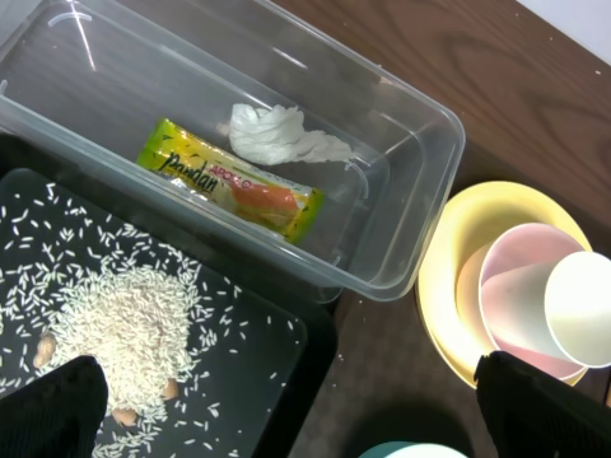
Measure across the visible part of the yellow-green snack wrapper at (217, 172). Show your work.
Physical span ≈ 13.2 cm
Edge pixels: (150, 139), (312, 219)
Span in pixels = √((312 − 150)² + (219 − 139)²) = 181 px
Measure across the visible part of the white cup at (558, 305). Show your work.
Physical span ≈ 6.4 cm
Edge pixels: (548, 264), (573, 361)
Span in pixels = √((573 − 548)² + (361 − 264)²) = 100 px
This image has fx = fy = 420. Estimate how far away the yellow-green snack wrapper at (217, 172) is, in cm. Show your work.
Distance from the camera = focal length × physical span / span in pixels = 420 × 13.2 / 181 = 30.6 cm
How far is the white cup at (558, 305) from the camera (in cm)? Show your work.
Distance from the camera = focal length × physical span / span in pixels = 420 × 6.4 / 100 = 26.9 cm
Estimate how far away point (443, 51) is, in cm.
40.3
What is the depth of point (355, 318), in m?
0.328
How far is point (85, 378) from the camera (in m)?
0.087
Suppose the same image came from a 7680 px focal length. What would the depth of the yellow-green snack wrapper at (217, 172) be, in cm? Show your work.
Distance from the camera = focal length × physical span / span in pixels = 7680 × 13.2 / 181 = 560.1 cm
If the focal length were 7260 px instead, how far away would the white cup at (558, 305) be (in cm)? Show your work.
Distance from the camera = focal length × physical span / span in pixels = 7260 × 6.4 / 100 = 464.6 cm
